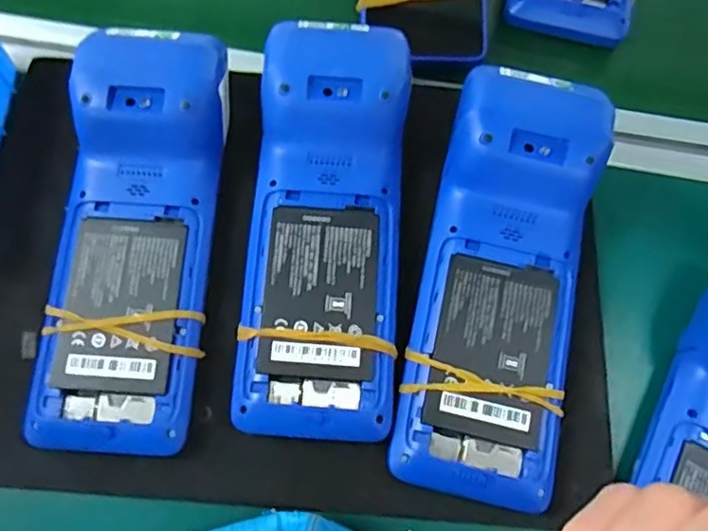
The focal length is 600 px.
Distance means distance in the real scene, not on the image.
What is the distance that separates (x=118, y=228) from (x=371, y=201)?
13.8 cm

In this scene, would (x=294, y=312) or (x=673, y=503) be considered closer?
(x=673, y=503)

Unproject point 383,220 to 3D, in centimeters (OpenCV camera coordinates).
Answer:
(1.6, -2.5, 33.1)

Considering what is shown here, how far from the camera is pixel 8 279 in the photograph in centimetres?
33.7

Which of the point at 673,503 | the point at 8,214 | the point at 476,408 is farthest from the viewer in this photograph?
the point at 8,214

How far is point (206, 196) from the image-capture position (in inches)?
13.08

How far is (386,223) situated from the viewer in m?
0.331

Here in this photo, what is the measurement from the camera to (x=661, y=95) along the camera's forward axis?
2.482 feet

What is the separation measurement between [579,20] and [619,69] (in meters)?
0.444

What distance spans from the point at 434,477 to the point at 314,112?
0.196 metres

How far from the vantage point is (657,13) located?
734 mm

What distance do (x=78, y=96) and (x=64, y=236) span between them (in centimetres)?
7.6

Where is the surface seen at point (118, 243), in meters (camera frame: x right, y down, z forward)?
(-0.127, -0.012, 0.319)

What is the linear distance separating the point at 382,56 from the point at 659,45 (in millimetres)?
563

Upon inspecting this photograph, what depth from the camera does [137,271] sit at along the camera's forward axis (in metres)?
0.315

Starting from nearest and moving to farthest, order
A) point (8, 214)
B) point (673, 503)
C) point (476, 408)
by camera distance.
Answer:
point (673, 503) → point (476, 408) → point (8, 214)

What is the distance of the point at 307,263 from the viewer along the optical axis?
321 millimetres

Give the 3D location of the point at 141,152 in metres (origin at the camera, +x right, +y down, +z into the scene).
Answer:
(-0.117, -0.063, 0.325)

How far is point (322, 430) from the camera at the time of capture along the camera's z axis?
0.985 ft

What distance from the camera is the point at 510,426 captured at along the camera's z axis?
308mm

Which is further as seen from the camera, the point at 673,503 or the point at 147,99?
the point at 147,99

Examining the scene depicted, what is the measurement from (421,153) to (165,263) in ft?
0.521
